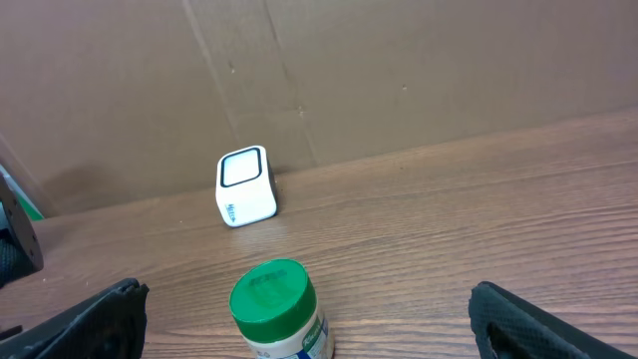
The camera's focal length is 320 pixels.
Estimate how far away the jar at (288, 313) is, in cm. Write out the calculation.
Physical span ≈ 6.0 cm
Endpoints: (242, 333), (317, 302)
Apparent span = √((317 - 242)² + (333 - 302)²) = 81 px
Depth = focal length × physical span / apparent span = 320 × 6.0 / 81 = 23.7 cm
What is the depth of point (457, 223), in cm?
38.6
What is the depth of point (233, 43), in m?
0.576
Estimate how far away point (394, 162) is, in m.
0.580
